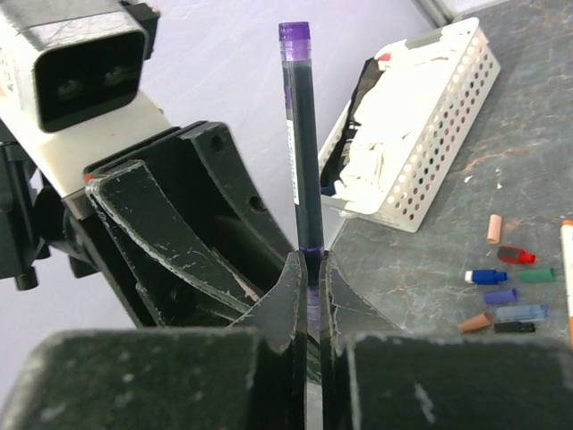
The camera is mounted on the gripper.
Given pixel (x=537, y=294) and pixel (x=217, y=135), the farther one from the lens is pixel (x=537, y=294).
In camera coordinates, pixel (x=476, y=146) has a depth of 19.0 inches.
Measured from the camera, the closer of pixel (x=466, y=224) and pixel (x=17, y=232) is pixel (x=17, y=232).
Seen from the camera, pixel (x=497, y=132) lies at a depth of 18.4 inches.
Between pixel (x=396, y=255) and pixel (x=497, y=132), the distance is 8.0 inches.
